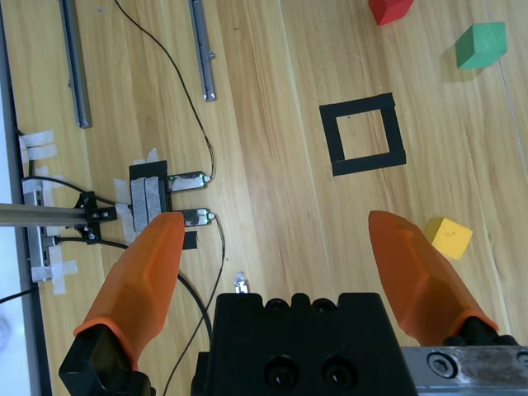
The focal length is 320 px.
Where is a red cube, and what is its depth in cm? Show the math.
Position in the image: (388, 11)
Endpoints: (372, 12), (406, 12)
Size in pixels = 406 - 372 = 34 px
Real size: about 4.5 cm
Depth = focal length * real size / size in pixels = 320 * 4.5 / 34 = 42.4 cm
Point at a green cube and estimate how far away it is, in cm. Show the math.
Position in the image: (481, 45)
Endpoints: (479, 24), (483, 67)
Size in pixels = sqrt((483 - 479)^2 + (67 - 24)^2) = 43 px
Real size: about 5.6 cm
Depth = focal length * real size / size in pixels = 320 * 5.6 / 43 = 41.7 cm
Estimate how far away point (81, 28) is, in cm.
48.2
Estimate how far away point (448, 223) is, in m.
0.398
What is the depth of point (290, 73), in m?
0.460
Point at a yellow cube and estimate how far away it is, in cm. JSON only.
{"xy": [450, 237], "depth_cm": 39.7}
